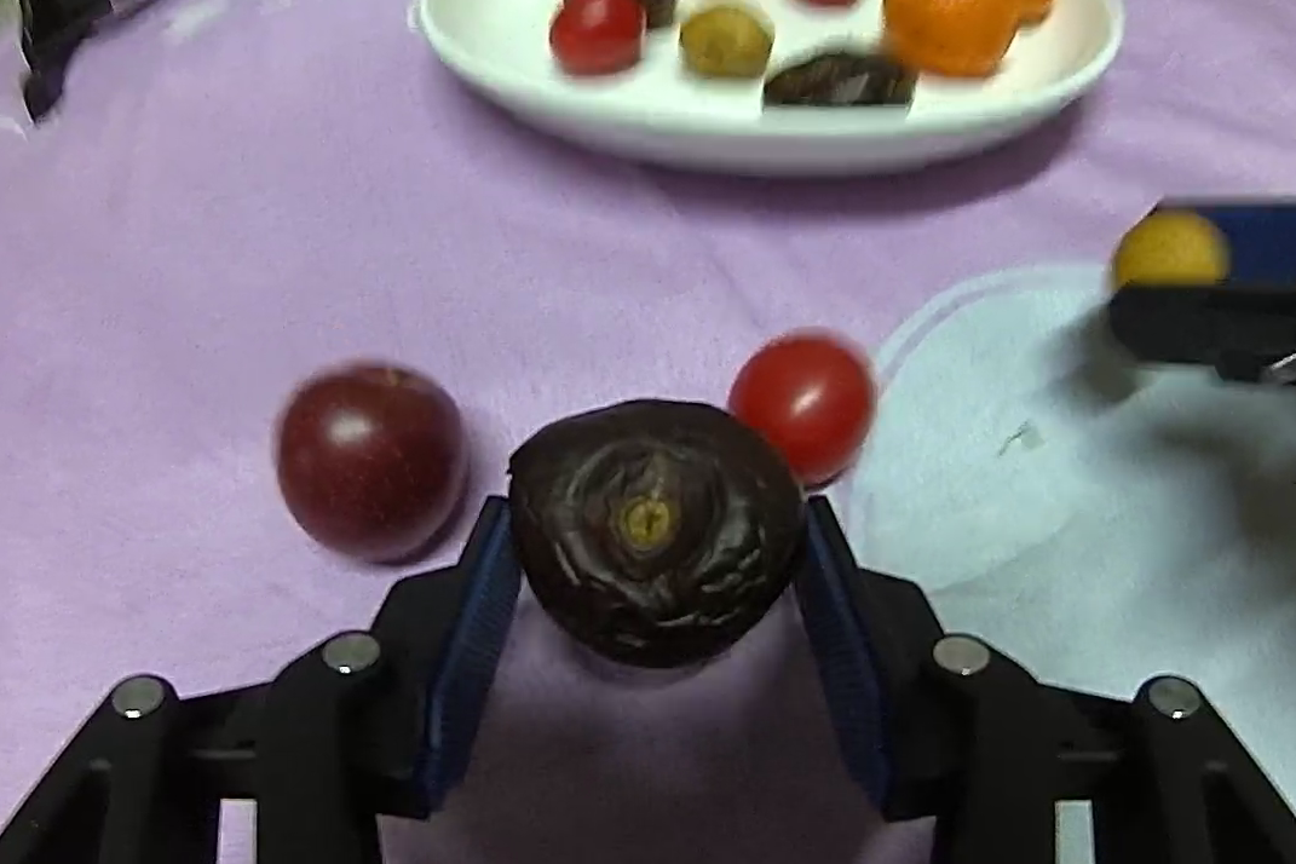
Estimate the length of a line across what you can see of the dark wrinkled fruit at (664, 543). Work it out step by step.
Actual size: about 4.4 cm
Opposite edges: (629, 403), (694, 663)
Size in the image = sqrt((694 - 629)^2 + (663 - 403)^2) = 268 px
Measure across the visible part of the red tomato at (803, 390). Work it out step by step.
Actual size: about 2.7 cm
Opposite edges: (762, 349), (861, 448)
Size in the image = sqrt((861 - 762)^2 + (448 - 349)^2) = 140 px
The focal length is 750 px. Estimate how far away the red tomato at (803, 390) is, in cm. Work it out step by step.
Depth = focal length * actual size / size in the image = 750 * 2.7 / 140 = 14.5 cm
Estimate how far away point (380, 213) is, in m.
0.20
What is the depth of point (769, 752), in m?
0.11
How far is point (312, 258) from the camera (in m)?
0.20
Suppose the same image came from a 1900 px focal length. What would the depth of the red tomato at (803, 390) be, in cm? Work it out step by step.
Depth = focal length * actual size / size in the image = 1900 * 2.7 / 140 = 36.6 cm
